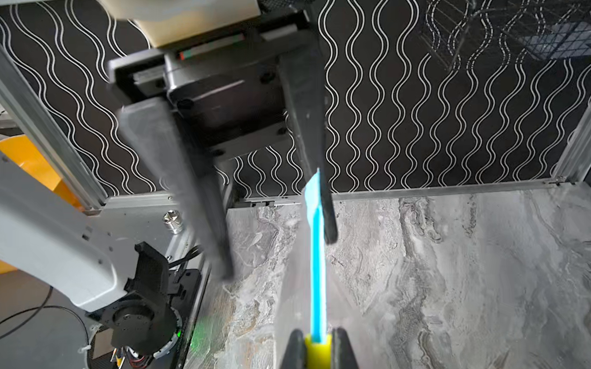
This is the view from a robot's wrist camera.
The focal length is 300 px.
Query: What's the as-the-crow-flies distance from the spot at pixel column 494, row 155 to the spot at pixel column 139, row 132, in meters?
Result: Straight line: 0.674 m.
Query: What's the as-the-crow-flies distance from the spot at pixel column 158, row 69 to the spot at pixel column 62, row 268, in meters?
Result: Straight line: 0.252 m.
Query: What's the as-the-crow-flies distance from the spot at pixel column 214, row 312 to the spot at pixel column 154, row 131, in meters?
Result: Straight line: 0.401 m.
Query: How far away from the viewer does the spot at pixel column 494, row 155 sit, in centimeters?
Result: About 59.2 cm.
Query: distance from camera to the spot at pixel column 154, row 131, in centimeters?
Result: Close to 12.6 cm.
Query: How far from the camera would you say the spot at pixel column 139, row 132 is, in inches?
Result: It's roughly 5.0 in from the lens.
